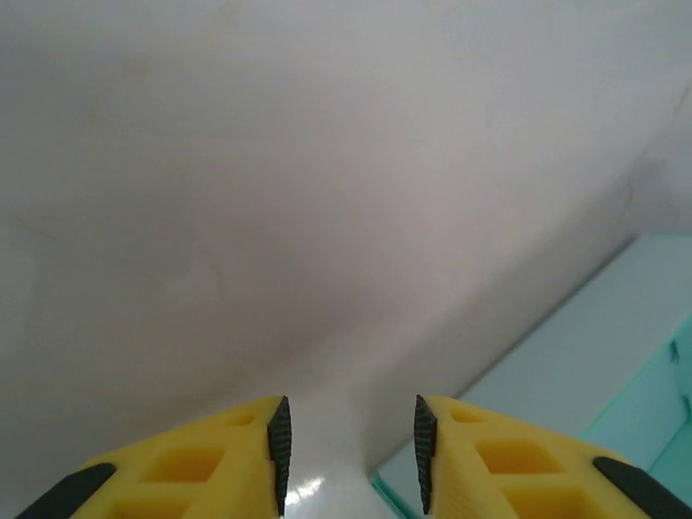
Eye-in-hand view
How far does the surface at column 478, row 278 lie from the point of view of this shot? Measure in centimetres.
13.8 centimetres
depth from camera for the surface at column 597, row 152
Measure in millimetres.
163 millimetres
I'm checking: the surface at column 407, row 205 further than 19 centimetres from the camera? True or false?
false
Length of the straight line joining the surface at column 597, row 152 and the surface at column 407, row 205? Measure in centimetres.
9.2 centimetres
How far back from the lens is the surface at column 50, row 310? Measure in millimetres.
85 millimetres
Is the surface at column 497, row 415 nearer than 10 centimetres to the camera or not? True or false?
true
